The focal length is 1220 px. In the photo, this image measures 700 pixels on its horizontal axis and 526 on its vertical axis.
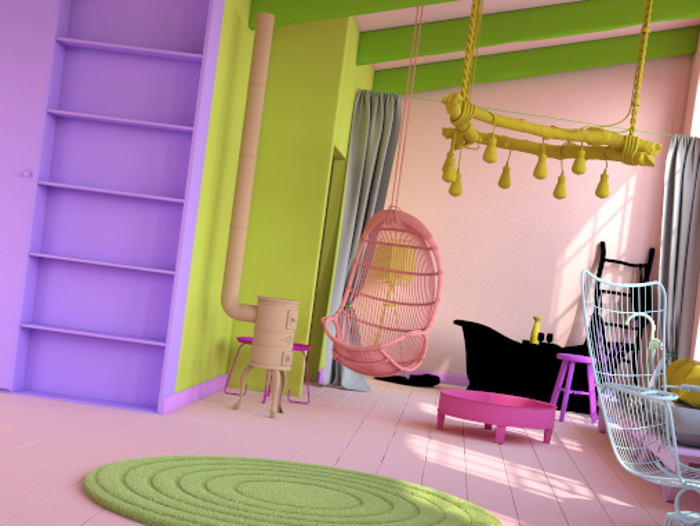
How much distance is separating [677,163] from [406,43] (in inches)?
106

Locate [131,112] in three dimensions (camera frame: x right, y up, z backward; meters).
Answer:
(-1.45, 1.00, -8.26)

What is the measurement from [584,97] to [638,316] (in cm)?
243

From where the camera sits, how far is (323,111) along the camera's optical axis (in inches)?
398

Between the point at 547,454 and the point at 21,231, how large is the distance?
386 centimetres

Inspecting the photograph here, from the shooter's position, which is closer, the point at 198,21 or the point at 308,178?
the point at 198,21

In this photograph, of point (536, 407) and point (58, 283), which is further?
point (536, 407)

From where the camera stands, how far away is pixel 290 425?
27.1 ft

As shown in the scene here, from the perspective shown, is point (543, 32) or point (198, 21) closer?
point (198, 21)

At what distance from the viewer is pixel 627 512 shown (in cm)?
651

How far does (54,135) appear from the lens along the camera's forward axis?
8.29 metres

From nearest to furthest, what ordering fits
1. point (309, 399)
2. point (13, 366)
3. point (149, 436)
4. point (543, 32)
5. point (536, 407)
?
point (149, 436), point (13, 366), point (536, 407), point (309, 399), point (543, 32)

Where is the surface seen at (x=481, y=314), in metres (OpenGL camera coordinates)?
(1.42, -0.55, -13.22)

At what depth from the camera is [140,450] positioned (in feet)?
21.3

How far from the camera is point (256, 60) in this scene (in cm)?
871

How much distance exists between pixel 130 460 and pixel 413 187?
7827 mm

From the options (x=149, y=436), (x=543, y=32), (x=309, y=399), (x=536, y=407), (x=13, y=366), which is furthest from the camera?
(x=543, y=32)

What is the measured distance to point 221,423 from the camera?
794 cm

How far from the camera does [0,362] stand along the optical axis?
26.4 feet

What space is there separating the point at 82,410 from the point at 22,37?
2.45 m

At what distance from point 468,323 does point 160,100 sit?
4.76 metres

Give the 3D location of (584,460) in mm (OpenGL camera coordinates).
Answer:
(1628, -1369, -8407)

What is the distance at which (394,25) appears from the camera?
11.1 m
